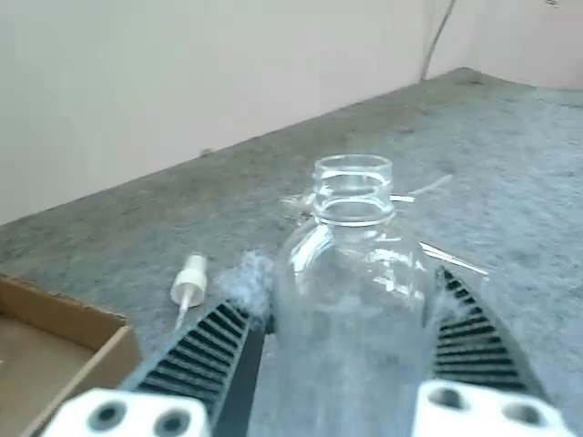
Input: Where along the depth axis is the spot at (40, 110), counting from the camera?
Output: The spot at (40, 110) sits 0.393 m from the camera.
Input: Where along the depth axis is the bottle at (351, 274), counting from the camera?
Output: The bottle at (351, 274) sits 0.106 m from the camera.
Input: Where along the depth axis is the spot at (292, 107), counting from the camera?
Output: The spot at (292, 107) sits 0.550 m from the camera.
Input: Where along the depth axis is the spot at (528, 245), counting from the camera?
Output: The spot at (528, 245) sits 0.315 m from the camera.
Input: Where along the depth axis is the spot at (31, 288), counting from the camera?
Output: The spot at (31, 288) sits 0.267 m from the camera.
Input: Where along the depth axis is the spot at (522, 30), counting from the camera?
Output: The spot at (522, 30) sits 0.761 m from the camera.
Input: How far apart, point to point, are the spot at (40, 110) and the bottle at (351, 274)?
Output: The spot at (40, 110) and the bottle at (351, 274) are 0.400 m apart.
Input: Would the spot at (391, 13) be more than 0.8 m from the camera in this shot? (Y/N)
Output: N
